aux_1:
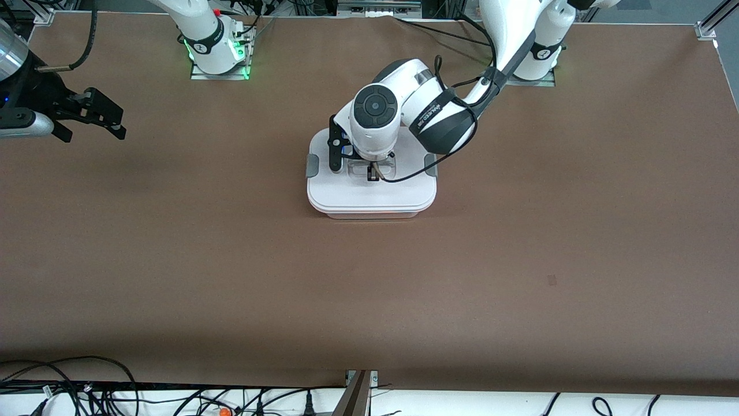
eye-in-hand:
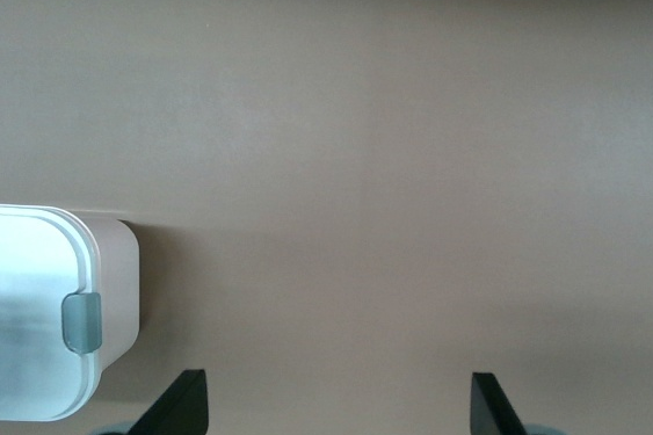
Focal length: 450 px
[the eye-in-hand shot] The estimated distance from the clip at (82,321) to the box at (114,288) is 6.6 centimetres.
